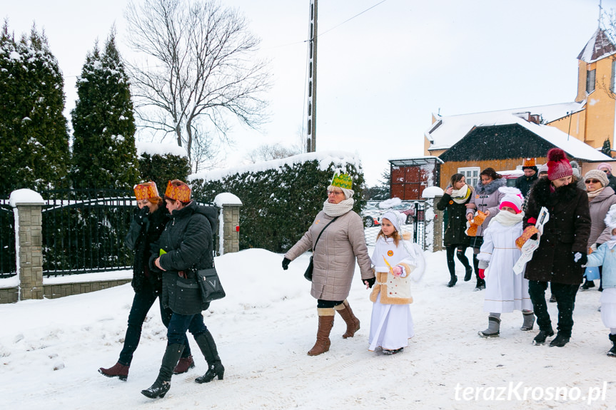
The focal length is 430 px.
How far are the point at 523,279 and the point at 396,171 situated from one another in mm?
27800

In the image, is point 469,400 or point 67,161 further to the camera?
point 67,161

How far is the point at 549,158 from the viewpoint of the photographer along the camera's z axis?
4.53m

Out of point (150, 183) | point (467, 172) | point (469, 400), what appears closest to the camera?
point (469, 400)

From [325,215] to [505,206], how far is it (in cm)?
211

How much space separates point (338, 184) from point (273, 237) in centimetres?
671

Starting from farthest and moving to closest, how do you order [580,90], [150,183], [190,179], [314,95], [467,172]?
[580,90], [467,172], [190,179], [314,95], [150,183]

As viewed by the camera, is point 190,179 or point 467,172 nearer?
point 190,179

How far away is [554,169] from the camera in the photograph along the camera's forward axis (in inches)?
176

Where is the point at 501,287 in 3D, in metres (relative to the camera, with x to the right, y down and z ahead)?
(2.21, 0.95, 4.88)

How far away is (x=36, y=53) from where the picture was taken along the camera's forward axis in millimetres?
8055

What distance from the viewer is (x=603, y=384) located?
137 inches

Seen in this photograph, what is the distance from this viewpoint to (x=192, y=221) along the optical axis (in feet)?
12.3

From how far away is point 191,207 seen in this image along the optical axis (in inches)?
150

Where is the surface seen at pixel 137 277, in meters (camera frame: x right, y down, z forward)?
(-1.59, 0.67, 3.98)

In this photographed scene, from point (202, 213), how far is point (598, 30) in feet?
59.6

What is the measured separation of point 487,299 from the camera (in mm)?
4934

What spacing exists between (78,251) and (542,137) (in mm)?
29333

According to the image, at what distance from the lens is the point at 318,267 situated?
188 inches

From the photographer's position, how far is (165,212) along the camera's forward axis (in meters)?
4.14

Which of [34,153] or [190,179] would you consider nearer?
[34,153]

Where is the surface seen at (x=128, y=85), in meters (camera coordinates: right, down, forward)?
(-3.96, -2.65, 9.45)

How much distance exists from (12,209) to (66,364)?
354 centimetres
